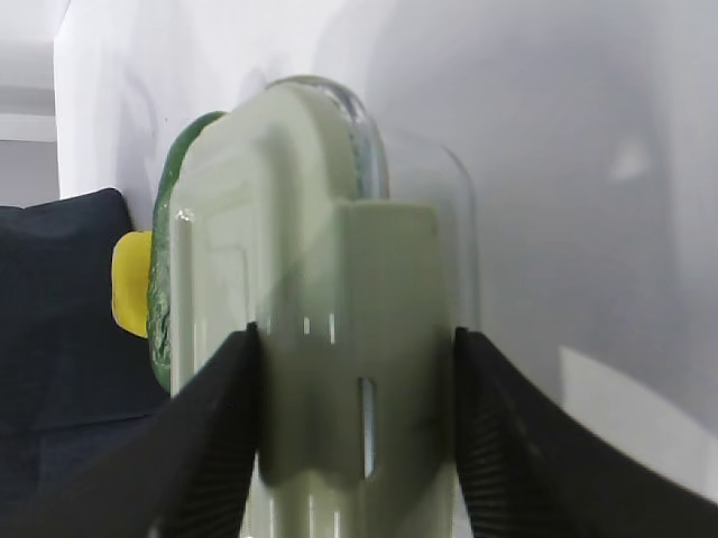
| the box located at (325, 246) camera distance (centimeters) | 9 |
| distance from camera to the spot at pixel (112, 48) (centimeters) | 50 |
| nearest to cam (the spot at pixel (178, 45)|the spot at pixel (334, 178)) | spot at pixel (334, 178) |
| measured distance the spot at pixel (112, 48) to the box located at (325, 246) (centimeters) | 49 |
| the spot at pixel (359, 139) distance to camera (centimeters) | 11 |
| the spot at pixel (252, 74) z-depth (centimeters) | 26 |
